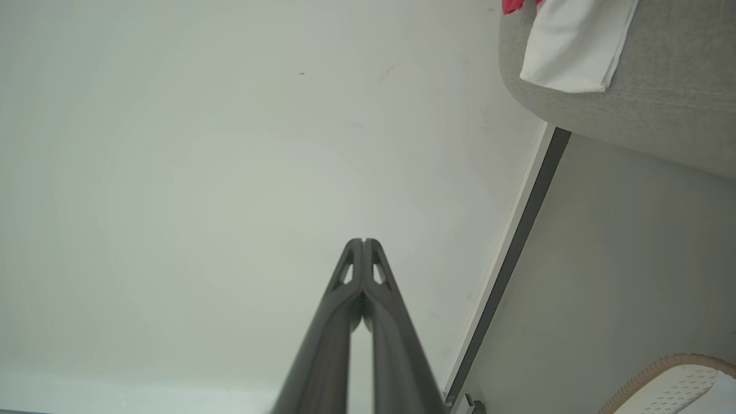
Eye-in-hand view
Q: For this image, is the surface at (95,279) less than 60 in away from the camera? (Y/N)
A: Y
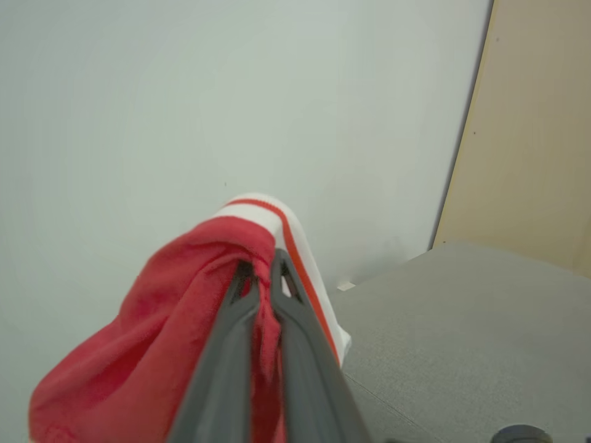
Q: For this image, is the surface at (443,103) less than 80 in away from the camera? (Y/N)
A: Y
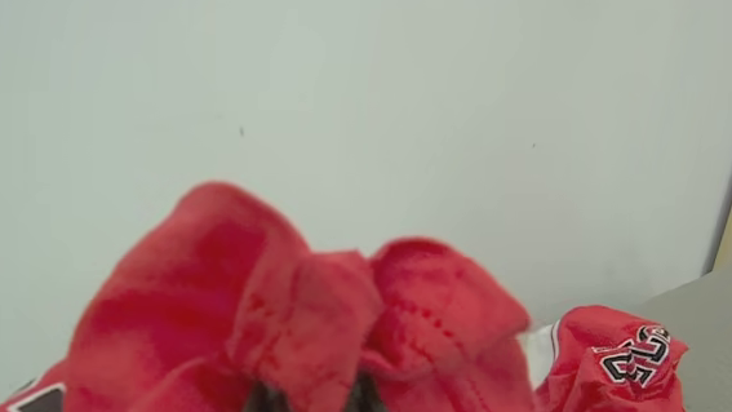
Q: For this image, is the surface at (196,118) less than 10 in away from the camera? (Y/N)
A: N
